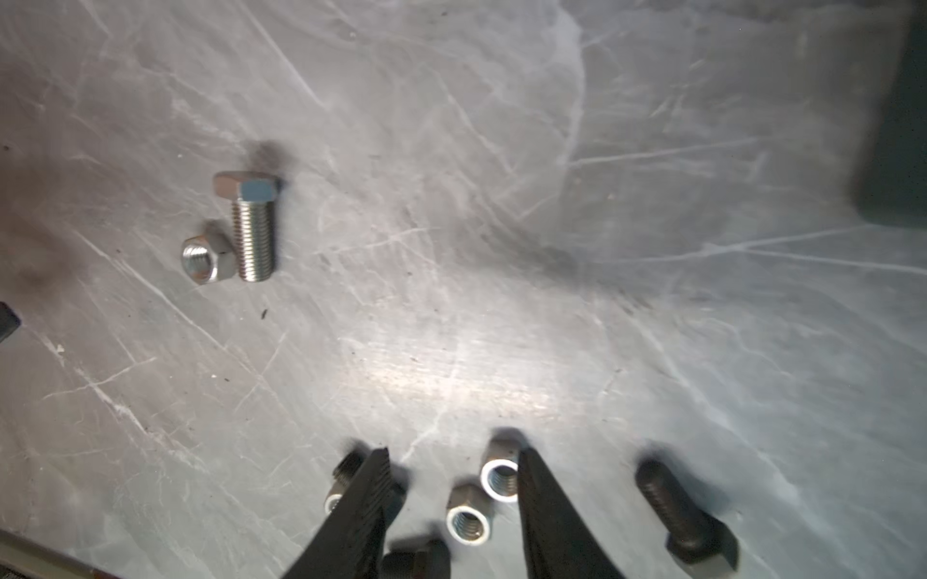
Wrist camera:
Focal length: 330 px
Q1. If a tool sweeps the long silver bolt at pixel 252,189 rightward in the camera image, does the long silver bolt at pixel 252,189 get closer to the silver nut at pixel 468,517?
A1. yes

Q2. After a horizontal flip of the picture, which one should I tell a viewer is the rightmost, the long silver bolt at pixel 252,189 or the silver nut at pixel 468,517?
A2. the long silver bolt

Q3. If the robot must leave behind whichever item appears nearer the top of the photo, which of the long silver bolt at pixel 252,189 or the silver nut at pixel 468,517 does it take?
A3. the silver nut

